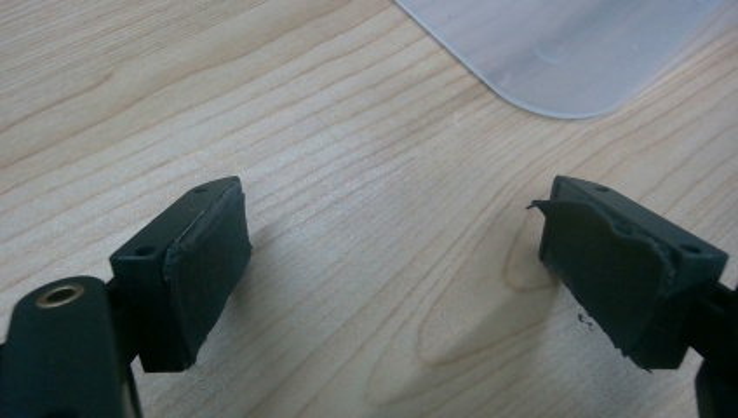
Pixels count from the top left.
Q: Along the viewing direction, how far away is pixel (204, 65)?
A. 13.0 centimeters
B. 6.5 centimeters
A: A
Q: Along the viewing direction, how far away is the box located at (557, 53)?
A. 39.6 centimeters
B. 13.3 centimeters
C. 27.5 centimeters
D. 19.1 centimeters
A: B
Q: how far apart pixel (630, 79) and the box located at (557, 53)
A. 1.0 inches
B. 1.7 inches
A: A
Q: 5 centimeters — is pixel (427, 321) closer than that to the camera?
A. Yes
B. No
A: B
